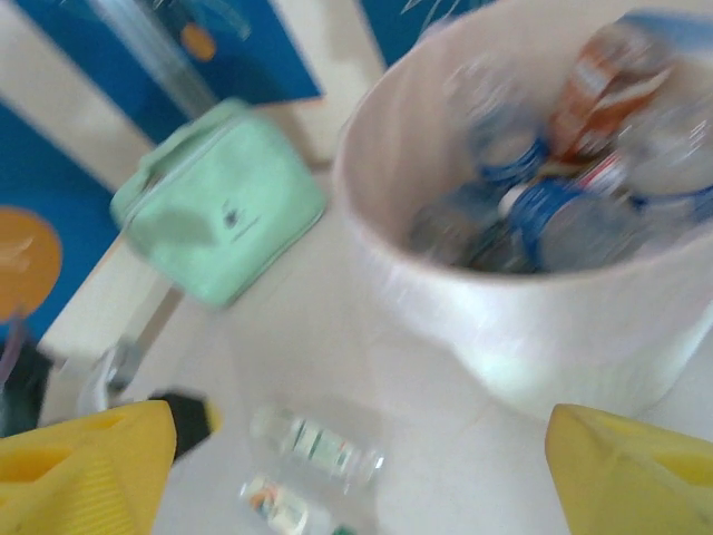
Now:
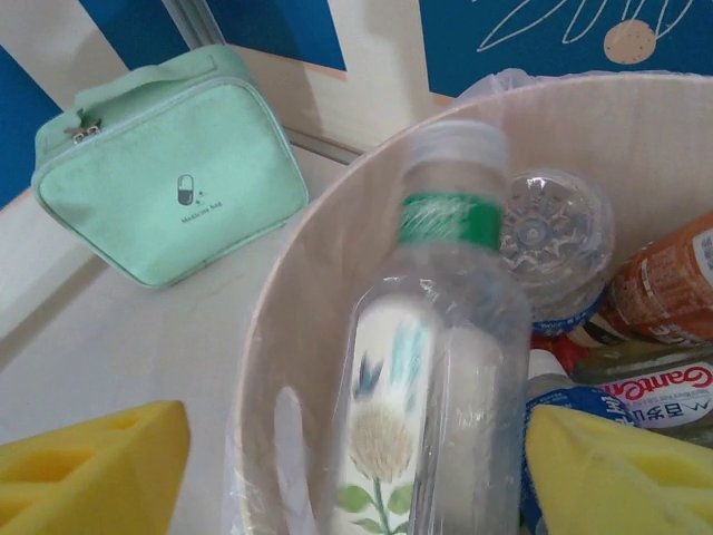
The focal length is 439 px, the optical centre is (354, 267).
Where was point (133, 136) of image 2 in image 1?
[187, 175]
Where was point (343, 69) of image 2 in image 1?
[323, 94]
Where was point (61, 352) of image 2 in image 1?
[157, 382]
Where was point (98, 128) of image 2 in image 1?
[162, 176]
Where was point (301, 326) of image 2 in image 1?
[365, 190]
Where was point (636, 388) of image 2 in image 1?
[583, 179]
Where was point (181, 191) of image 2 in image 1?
[225, 217]
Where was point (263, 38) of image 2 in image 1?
[253, 95]
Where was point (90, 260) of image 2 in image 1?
[157, 310]
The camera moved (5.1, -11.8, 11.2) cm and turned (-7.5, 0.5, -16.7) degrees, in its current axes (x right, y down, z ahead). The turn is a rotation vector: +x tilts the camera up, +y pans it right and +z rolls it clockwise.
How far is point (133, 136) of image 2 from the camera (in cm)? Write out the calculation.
In image 1: (187, 175)
Lens distortion: small
Without the rotation = (187, 175) rotated by (7.5, -0.5, 16.7) degrees = (219, 66)
Disparity in x = 219 - 133 = 86 px
Pixels from centre = 219 - 354 = -135 px
Depth = (focal length · move right - pixels from centre · move ahead) / disparity = (439 · 5.1 - (-135) · 11.2) / 86 = (2238.9 - (-1512)) / 86 = 3750.9 / 86 = 43.6 cm
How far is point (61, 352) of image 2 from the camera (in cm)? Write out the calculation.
In image 1: (157, 382)
Lens distortion: small
Without the rotation = (157, 382) rotated by (7.5, -0.5, 16.7) degrees = (140, 263)
Disparity in y = 263 - 352 = -89 px
Pixels from centre = 263 - 267 = -4 px
Depth = (focal length · move down - pixels from centre · move ahead) / disparity = (439 · (-11.8) - (-4) · 11.2) / (-89) = (-5180.2 - (-44.8)) / (-89) = -5135.4 / (-89) = 57.7 cm
